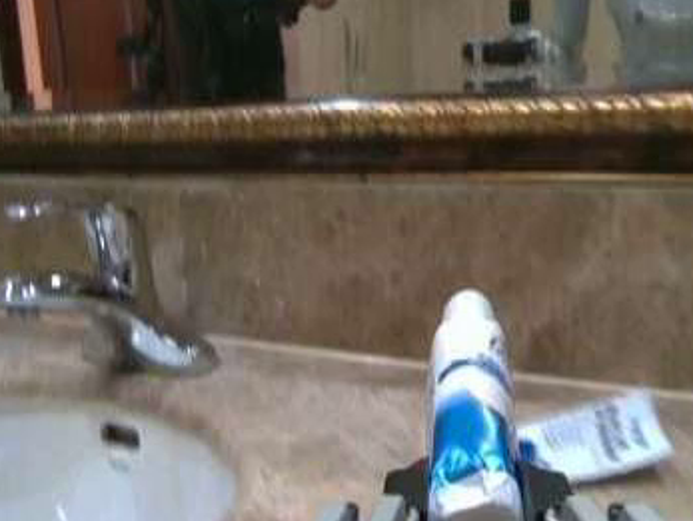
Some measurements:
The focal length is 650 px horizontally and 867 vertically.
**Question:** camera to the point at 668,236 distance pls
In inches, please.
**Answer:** 18.4

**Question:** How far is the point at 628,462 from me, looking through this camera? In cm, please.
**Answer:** 38.1

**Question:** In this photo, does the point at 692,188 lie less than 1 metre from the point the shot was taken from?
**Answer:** yes

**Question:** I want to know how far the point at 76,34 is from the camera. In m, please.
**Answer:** 2.527

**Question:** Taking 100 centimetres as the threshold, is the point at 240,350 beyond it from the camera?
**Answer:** no

